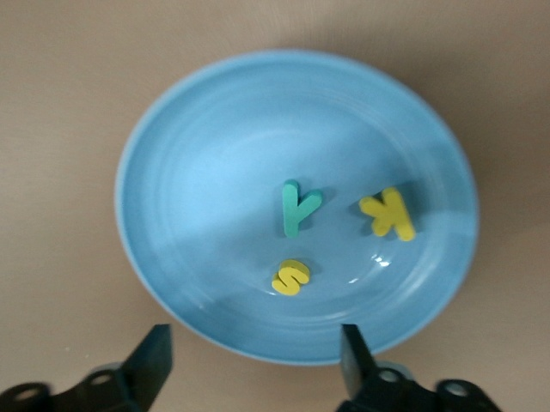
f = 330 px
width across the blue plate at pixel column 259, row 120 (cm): 19.2
